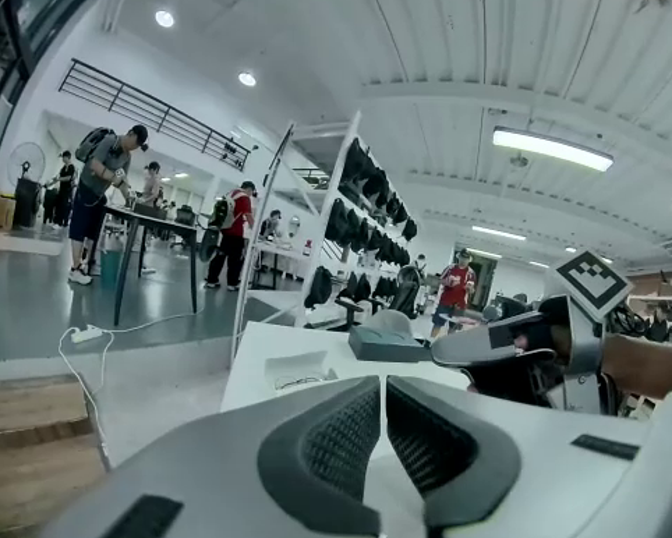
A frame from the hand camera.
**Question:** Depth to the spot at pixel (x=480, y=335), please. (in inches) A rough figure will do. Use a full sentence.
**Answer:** Looking through the camera, the spot at pixel (x=480, y=335) is about 6 inches away.

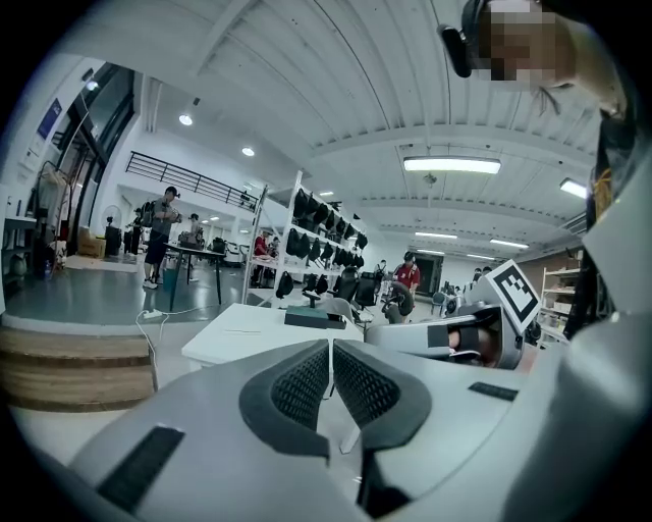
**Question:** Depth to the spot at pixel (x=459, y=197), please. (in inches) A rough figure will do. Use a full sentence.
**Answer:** Looking through the camera, the spot at pixel (x=459, y=197) is about 94 inches away.

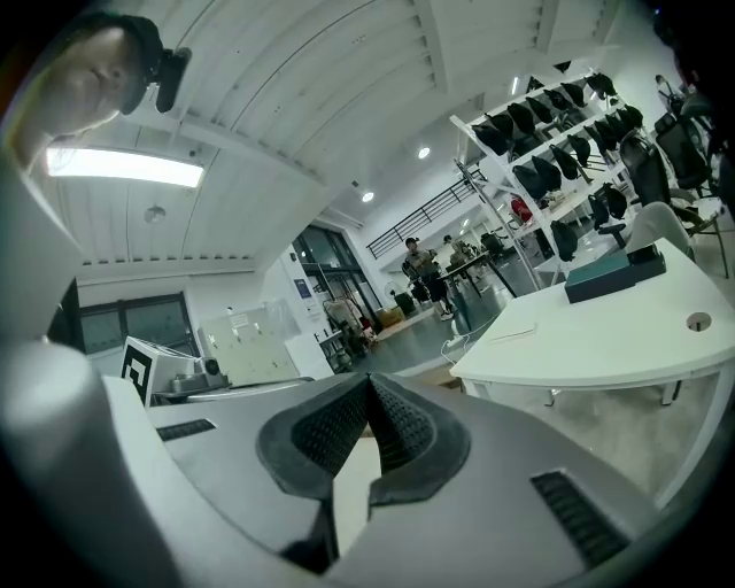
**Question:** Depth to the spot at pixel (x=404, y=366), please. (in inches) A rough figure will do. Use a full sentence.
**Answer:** Looking through the camera, the spot at pixel (x=404, y=366) is about 84 inches away.

